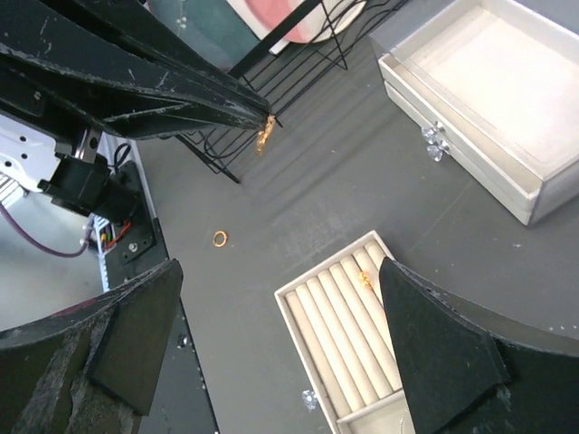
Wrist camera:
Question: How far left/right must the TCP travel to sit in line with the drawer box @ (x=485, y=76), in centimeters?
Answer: right by 20.9 cm

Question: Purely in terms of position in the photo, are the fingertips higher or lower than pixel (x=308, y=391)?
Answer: higher

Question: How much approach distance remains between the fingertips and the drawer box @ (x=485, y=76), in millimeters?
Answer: around 269 mm

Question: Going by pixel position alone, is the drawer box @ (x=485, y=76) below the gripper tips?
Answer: no

